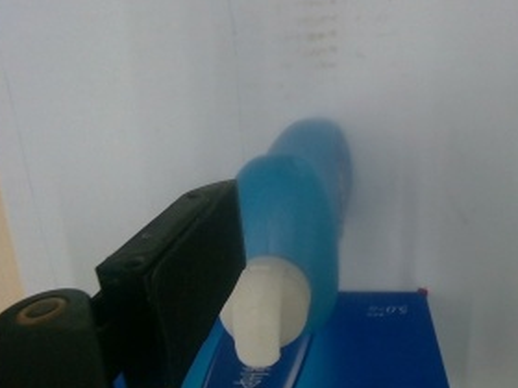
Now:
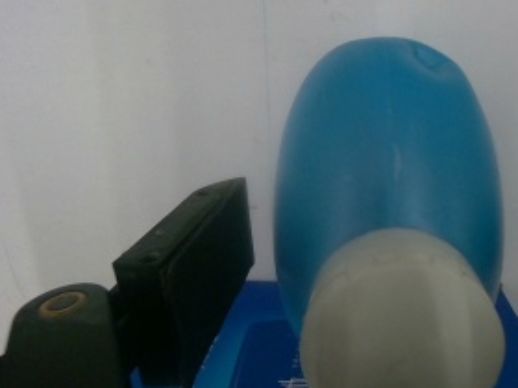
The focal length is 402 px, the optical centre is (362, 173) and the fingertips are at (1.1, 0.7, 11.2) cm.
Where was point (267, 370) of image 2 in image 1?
[227, 372]
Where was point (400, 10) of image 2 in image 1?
[334, 91]
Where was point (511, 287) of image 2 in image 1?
[435, 294]
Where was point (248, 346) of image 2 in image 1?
[219, 349]
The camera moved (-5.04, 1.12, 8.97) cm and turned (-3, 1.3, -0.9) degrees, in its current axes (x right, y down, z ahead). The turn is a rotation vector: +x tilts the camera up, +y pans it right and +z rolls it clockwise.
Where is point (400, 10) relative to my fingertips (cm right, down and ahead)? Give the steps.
Match in image 1: (334, 91)
Lens distortion: small
Without the rotation = (334, 91) rotated by (3, -1.3, 0.9) degrees = (326, 68)
Disparity in x = 326 - 400 = -74 px
Pixels from centre = 326 - 362 = -36 px
Depth = (focal length * move right - pixels from centre * move ahead) / disparity = (402 * (-5.04) - (-36) * 8.97) / (-74) = (-2026.08 - (-322.92)) / (-74) = -1703.16 / (-74) = 23.0 cm
Right of the camera = (x - centre x) * depth / focal length = (400 - 362) * 23.0 / 402 = 2.2 cm
Down from the camera = (y - centre y) * depth / focal length = (10 - 173) * 23.0 / 402 = -9.3 cm
Offset = (right, down, depth) - fingertips = (2.2, -9.3, 23.0) - (1.1, 0.7, 11.2) = (1.1, -10.0, 11.8) cm
If I closed now, would that point be between the fingertips? no
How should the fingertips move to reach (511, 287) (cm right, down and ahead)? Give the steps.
Match in image 1: (435, 294)
Lens distortion: small
Without the rotation = (435, 294) rotated by (3, -1.3, 0.9) degrees = (423, 272)
Disparity in x = 423 - 511 = -88 px
Pixels from centre = 423 - 362 = 61 px
Depth = (focal length * move right - pixels from centre * move ahead) / disparity = (402 * (-5.04) - 61 * 8.97) / (-88) = (-2026.08 - 547.17) / (-88) = -2573.25 / (-88) = 29.2 cm
Right of the camera = (x - centre x) * depth / focal length = (511 - 362) * 29.2 / 402 = 10.8 cm
Down from the camera = (y - centre y) * depth / focal length = (287 - 173) * 29.2 / 402 = 8.3 cm
Offset = (right, down, depth) - fingertips = (10.8, 8.3, 29.2) - (1.1, 0.7, 11.2) = (9.7, 7.6, 18.0) cm
If I closed now, would that point be between the fingertips? no
